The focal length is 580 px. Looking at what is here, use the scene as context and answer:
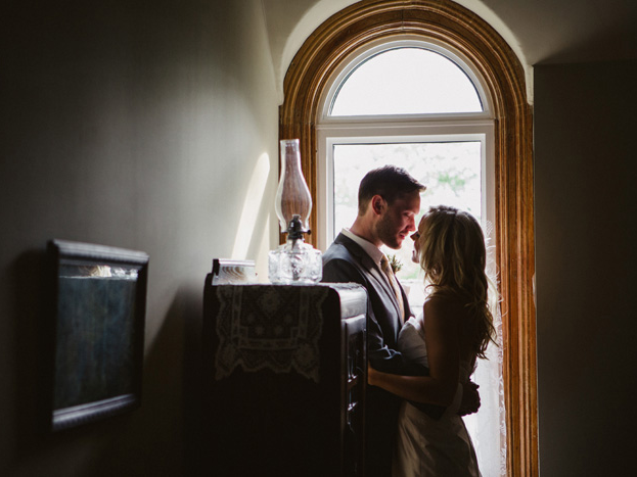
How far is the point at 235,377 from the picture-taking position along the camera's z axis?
1595 millimetres

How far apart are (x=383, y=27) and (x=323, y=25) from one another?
0.38 m

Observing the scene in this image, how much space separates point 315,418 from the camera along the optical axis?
1552mm

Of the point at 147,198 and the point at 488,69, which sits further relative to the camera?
the point at 488,69

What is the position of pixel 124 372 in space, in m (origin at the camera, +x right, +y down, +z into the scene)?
(-0.42, 0.29, 1.23)

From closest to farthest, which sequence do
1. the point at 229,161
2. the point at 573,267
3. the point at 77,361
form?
the point at 77,361
the point at 229,161
the point at 573,267

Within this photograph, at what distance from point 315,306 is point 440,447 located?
956 millimetres

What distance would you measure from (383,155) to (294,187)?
1.84 meters

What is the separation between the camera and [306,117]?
3.64 m

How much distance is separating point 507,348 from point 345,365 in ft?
6.97

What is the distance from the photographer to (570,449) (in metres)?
3.18

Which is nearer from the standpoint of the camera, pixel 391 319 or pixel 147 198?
pixel 147 198

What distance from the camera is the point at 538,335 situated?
323 cm

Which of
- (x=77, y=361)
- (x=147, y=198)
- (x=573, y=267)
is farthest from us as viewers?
(x=573, y=267)

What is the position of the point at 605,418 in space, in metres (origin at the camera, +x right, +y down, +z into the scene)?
(1.55, 0.97, 3.15)

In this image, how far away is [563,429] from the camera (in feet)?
10.5

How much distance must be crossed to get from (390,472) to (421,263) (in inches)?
33.5

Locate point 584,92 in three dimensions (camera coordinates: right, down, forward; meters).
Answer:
(1.49, -0.82, 3.26)

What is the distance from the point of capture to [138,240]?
1.32m

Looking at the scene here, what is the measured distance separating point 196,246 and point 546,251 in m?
2.21

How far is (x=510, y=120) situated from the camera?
3.53 meters

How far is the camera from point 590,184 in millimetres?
3226

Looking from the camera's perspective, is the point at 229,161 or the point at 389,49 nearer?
the point at 229,161
